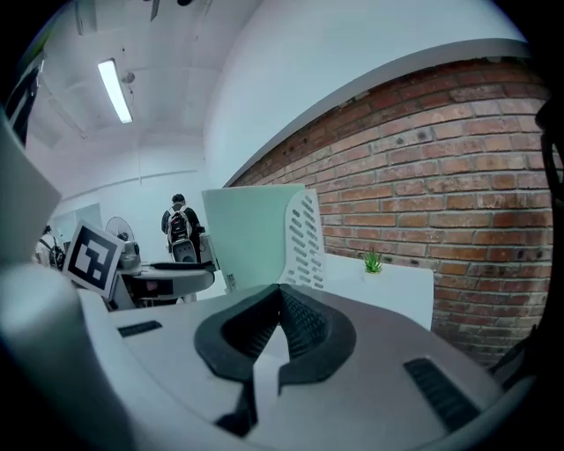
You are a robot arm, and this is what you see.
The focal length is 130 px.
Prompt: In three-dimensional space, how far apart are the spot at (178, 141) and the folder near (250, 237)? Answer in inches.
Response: 135 in

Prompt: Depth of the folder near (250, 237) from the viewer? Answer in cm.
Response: 24 cm

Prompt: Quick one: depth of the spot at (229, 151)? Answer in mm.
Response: 1251 mm

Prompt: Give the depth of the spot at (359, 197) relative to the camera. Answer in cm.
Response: 53 cm

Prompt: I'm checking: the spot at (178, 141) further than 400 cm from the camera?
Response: Nope

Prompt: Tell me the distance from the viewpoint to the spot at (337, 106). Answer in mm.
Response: 471 mm

